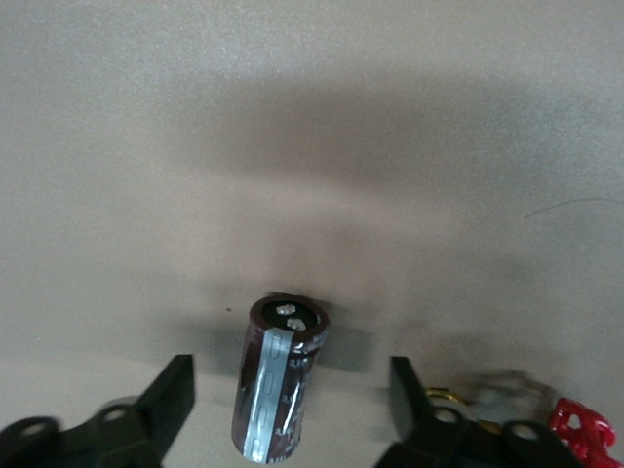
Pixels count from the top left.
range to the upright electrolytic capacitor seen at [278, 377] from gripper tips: 31 mm
